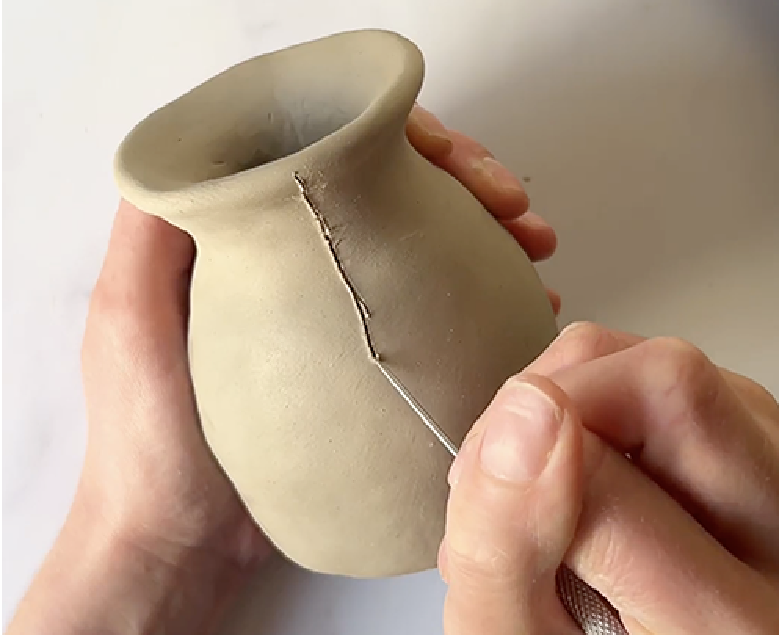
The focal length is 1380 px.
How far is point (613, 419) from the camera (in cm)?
26.1
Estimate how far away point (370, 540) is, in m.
0.321
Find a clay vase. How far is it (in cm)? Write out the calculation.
Location: (333, 295)
Edge pixels: (281, 50), (398, 573)
Size in the image = √((398 - 281)² + (573 - 50)²) = 536 px
True size ≈ 12.0 cm
Depth = focal length × true size / size in the image = 1380 × 12.0 / 536 = 30.9 cm
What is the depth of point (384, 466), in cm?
30.8
